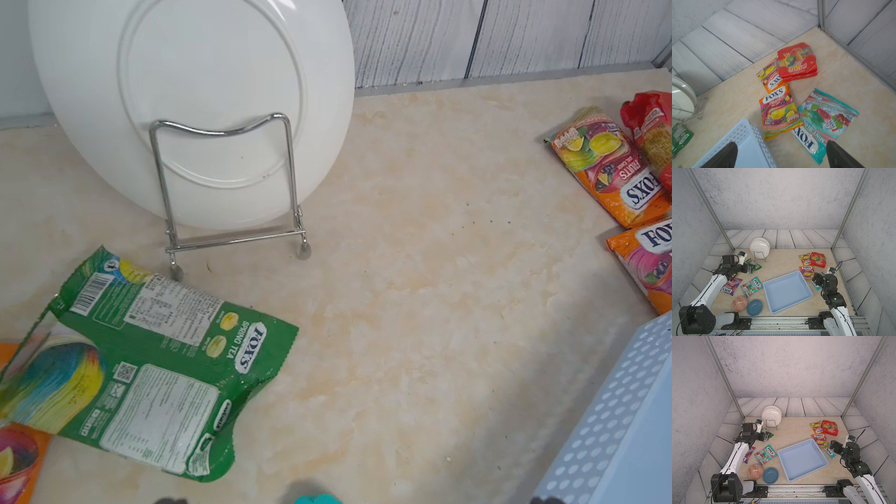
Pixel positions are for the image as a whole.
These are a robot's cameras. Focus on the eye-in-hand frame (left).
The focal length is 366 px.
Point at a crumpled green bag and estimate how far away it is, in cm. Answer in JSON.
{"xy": [162, 350], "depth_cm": 27.1}
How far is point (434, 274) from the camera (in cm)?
36.5
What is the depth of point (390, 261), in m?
0.362
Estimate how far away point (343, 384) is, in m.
0.306
